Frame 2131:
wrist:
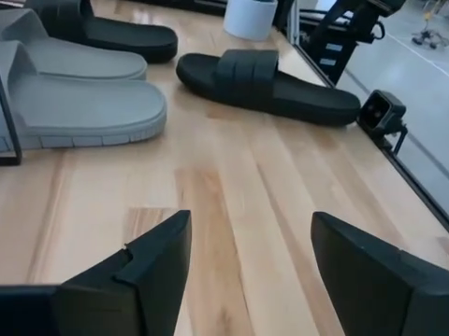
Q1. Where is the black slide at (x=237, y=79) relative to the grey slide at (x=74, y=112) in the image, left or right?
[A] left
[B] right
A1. B

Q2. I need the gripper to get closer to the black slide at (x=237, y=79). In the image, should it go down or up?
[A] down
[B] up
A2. B

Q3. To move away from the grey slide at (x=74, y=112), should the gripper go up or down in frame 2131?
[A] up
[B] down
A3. B

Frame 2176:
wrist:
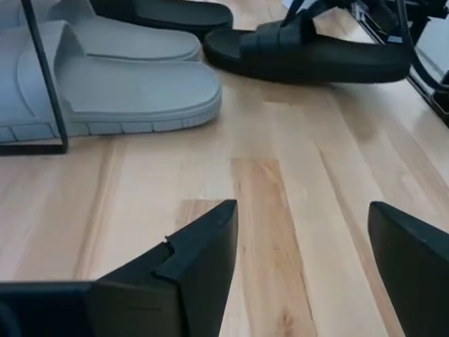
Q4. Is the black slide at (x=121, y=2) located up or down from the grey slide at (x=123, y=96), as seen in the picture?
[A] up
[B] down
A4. A

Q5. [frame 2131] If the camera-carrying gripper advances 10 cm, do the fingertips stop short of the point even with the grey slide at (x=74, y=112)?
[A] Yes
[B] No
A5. A

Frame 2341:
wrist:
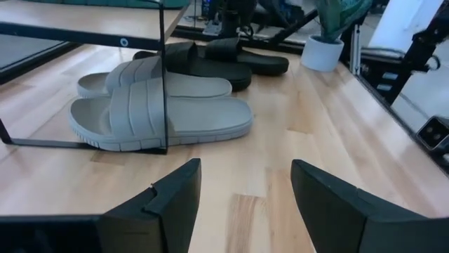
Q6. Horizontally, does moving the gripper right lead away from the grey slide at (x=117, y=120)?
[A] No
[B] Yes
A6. B

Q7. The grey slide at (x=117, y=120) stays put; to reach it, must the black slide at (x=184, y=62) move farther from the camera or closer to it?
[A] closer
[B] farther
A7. A

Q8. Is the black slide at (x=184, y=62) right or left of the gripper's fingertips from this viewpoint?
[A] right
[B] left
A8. B

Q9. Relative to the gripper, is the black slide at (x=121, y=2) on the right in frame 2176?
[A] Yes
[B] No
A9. B

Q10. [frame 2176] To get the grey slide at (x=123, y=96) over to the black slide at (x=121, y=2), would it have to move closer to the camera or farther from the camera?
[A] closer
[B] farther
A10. B

